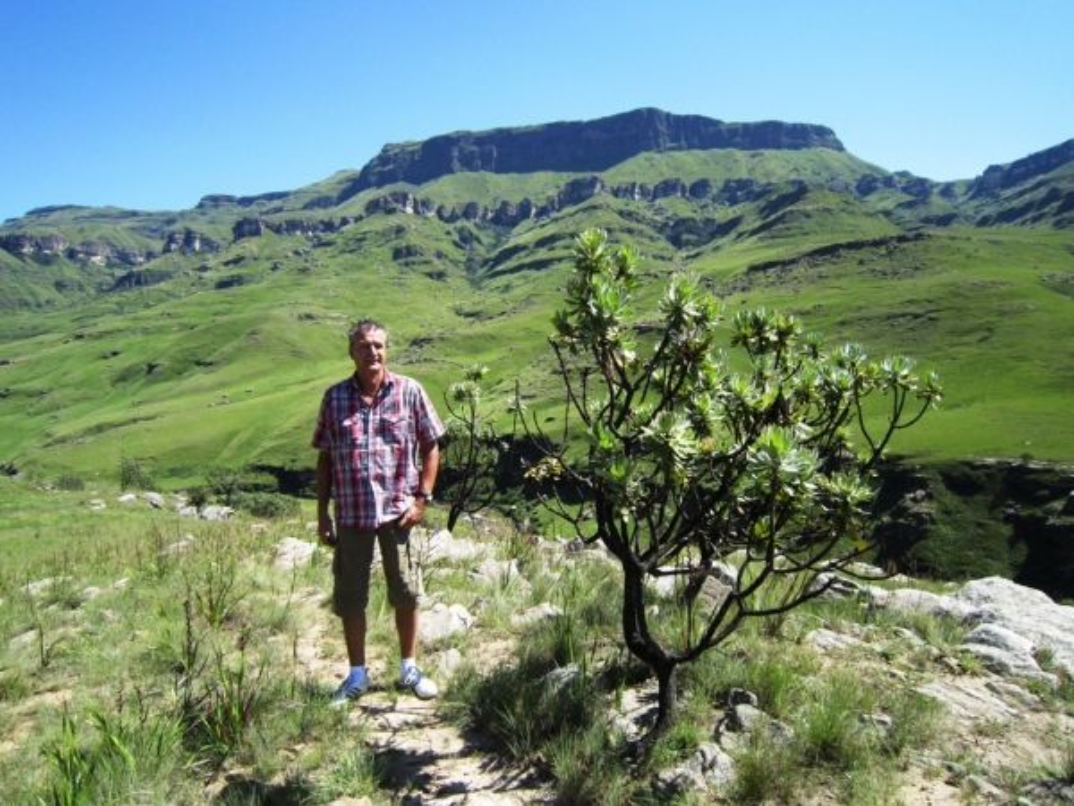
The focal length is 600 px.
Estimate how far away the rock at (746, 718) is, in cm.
437.5
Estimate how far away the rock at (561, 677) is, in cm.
495.3
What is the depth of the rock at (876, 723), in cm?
437.5
